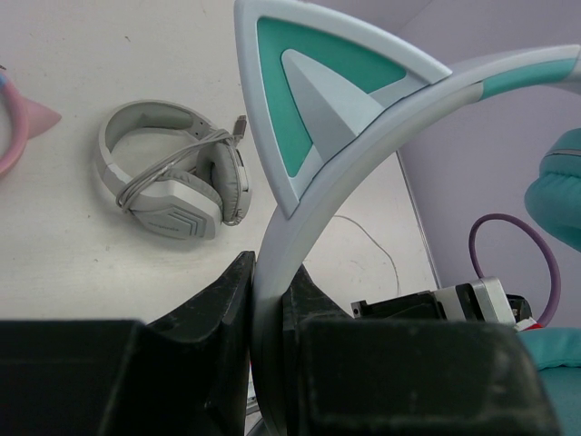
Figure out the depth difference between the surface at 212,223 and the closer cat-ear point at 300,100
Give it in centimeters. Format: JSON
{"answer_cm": 35.8}
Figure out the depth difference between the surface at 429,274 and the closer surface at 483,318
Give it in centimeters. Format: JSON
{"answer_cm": 49.9}
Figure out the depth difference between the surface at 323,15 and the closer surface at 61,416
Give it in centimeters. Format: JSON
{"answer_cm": 4.8}
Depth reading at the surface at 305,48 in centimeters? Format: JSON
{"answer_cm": 8.0}
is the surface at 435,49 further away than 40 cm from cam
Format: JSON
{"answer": true}
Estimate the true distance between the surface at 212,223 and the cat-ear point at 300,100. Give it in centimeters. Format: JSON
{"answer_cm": 37.1}
